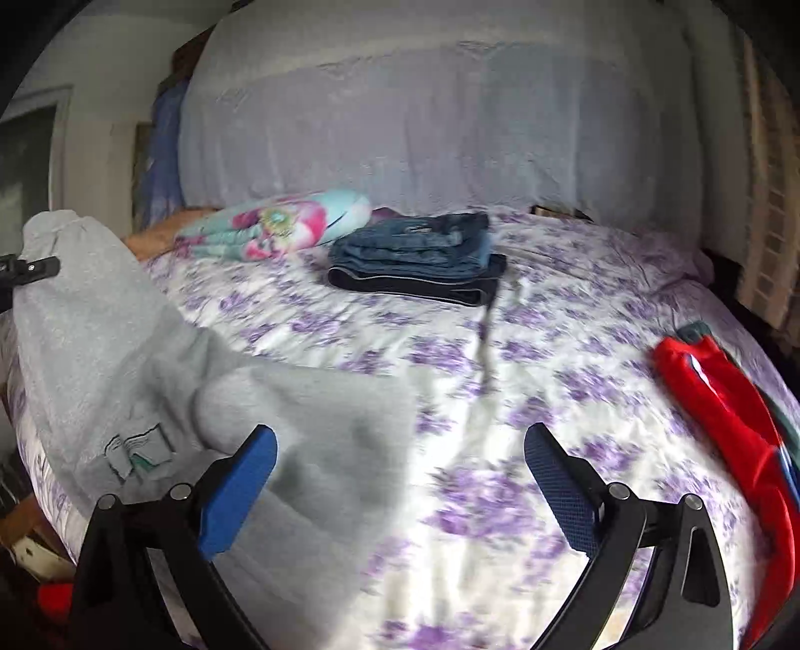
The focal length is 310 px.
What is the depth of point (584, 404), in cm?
23.6
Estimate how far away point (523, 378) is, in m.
0.273
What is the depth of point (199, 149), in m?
0.855
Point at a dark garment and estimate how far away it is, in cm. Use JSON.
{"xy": [476, 292], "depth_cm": 42.6}
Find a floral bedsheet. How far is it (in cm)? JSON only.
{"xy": [476, 565], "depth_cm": 12.5}
